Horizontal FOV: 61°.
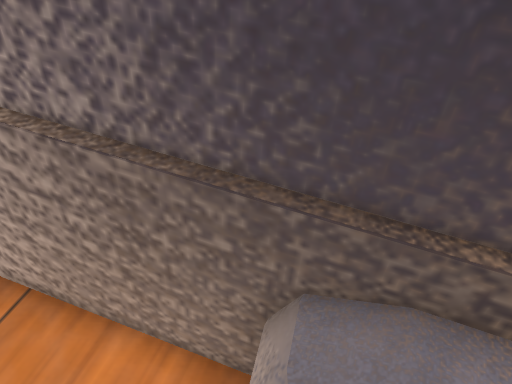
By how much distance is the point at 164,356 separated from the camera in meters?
0.556

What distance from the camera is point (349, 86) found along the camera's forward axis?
28.1cm

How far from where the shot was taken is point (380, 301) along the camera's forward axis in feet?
1.214

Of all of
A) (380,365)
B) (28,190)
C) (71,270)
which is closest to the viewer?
(380,365)

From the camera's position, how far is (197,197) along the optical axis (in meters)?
0.370

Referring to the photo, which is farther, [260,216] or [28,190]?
[28,190]

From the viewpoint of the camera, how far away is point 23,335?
56.6 centimetres

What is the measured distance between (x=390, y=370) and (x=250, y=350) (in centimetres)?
21.6

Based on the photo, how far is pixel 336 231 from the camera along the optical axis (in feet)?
1.107

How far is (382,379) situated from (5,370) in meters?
0.460

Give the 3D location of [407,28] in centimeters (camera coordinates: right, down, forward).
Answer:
(8.6, -9.3, 24.7)

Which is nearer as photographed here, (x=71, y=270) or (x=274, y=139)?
(x=274, y=139)

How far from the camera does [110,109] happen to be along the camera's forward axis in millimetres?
370

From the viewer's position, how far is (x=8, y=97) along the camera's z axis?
0.408 meters

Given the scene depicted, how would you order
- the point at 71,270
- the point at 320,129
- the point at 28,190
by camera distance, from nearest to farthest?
the point at 320,129 < the point at 28,190 < the point at 71,270

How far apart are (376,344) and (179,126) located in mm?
236

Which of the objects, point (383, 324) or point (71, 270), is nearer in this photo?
point (383, 324)

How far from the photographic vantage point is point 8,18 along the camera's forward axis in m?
0.347

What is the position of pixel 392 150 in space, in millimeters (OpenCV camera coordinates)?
(94, -29, 299)

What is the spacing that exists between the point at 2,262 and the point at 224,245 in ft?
1.254

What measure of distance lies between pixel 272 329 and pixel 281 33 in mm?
273

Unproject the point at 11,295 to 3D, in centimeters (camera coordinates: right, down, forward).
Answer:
(-34.5, 14.6, 60.9)

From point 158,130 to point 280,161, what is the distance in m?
0.109
